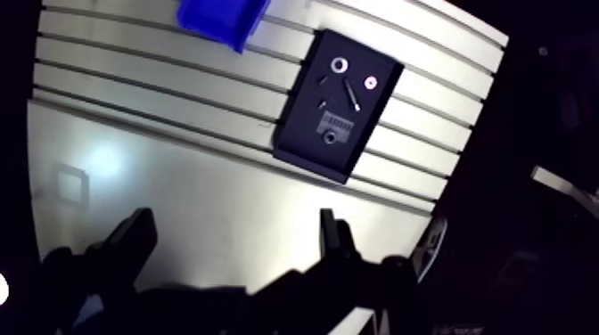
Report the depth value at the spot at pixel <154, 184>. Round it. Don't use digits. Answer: fifty-seven centimetres
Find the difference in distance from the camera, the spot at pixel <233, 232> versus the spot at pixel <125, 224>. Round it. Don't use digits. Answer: forty-six centimetres
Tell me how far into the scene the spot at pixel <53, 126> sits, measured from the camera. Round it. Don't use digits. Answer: fifty-one centimetres
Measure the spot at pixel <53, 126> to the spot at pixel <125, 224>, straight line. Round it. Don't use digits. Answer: fifty-four centimetres
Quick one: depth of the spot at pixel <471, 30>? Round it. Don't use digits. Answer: forty-six centimetres
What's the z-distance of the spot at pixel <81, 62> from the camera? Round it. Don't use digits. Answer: forty-eight centimetres
